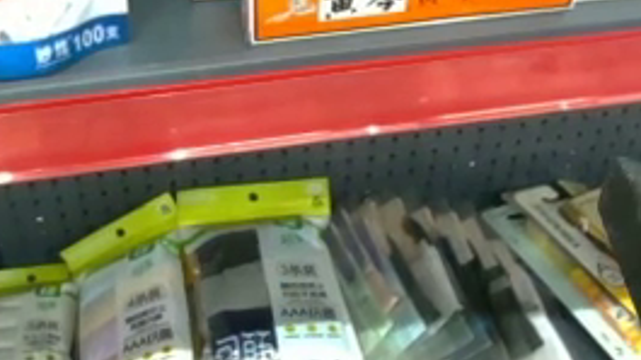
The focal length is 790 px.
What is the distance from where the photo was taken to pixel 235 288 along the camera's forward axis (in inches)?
28.26

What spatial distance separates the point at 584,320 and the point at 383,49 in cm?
48.6

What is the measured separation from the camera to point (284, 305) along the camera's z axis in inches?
27.59

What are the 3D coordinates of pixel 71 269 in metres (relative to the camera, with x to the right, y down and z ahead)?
(-0.255, 0.091, 0.795)

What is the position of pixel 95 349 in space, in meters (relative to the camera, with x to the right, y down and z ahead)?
(-0.210, 0.157, 0.724)

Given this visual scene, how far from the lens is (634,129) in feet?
3.203

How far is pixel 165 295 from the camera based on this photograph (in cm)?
72.6

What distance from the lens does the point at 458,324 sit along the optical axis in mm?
760

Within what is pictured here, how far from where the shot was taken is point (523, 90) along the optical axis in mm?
454

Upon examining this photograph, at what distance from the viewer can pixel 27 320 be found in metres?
0.749

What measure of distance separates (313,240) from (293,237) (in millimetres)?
19

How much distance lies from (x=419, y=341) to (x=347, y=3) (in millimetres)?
402

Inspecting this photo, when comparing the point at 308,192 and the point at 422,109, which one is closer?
the point at 422,109

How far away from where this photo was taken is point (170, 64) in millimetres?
416

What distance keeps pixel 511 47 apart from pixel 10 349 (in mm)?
524

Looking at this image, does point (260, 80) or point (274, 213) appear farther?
point (274, 213)

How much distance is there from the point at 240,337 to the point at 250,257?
9.0 cm

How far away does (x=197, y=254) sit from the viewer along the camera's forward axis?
757 millimetres

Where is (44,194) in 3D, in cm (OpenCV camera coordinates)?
(-28.5, 1.5, 80.2)

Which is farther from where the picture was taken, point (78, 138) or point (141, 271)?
point (141, 271)

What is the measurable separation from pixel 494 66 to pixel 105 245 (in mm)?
480
